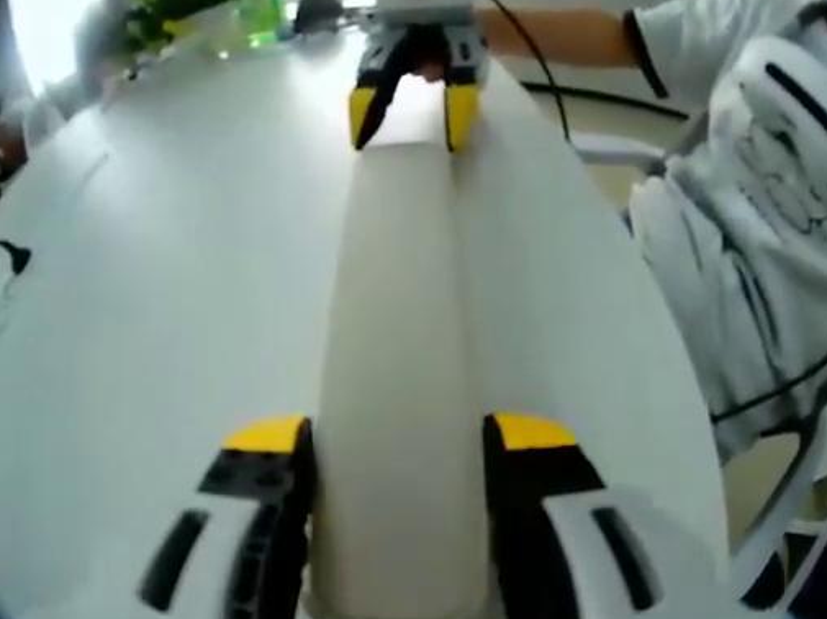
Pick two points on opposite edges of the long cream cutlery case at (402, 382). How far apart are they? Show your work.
Actual span ~ 5.0 cm
Edge pixels: (321, 382), (469, 382)
Apparent span = 469 - 321 = 148 px
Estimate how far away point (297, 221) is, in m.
0.213
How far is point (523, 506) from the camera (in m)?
0.063
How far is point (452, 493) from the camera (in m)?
0.084
